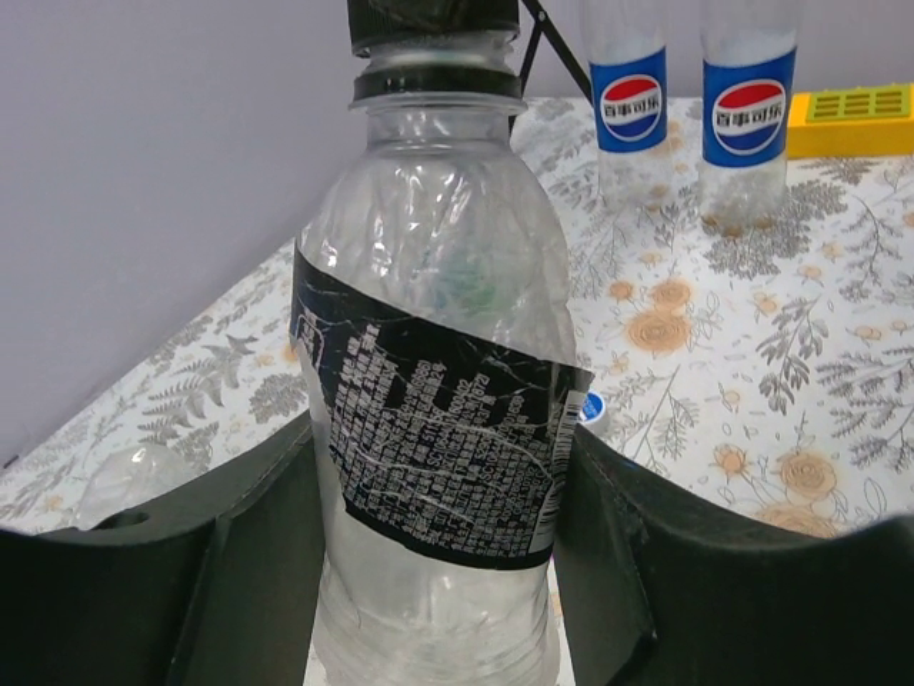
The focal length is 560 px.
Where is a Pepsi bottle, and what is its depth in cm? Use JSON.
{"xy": [623, 29], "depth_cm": 41.2}
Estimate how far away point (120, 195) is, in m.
0.559
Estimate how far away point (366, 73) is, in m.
0.097
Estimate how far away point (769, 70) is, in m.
0.369
